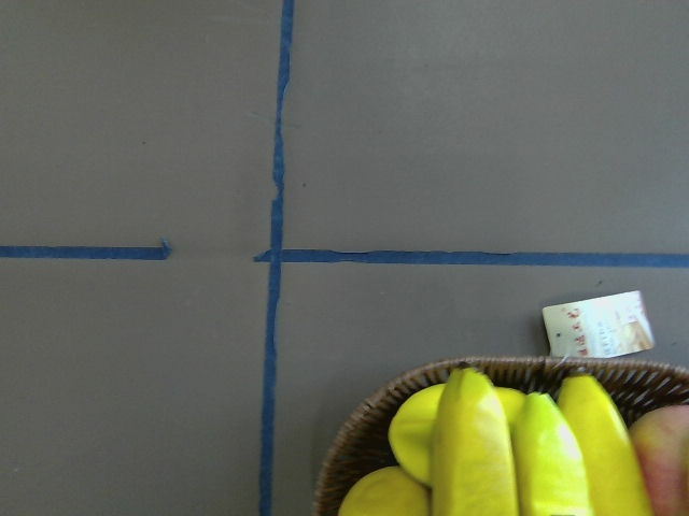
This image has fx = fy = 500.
How much distance separates the camera from the surface at x=257, y=255 (centimetres)? Digits only.
Answer: 40
How far are the surface at x=482, y=259 and the surface at x=587, y=286 from each other (centimetres)? Digits only.
Answer: 8
Compute the depth of the surface at x=267, y=281 in camera coordinates. Report lengths in centimetres. Digits only.
Answer: 39
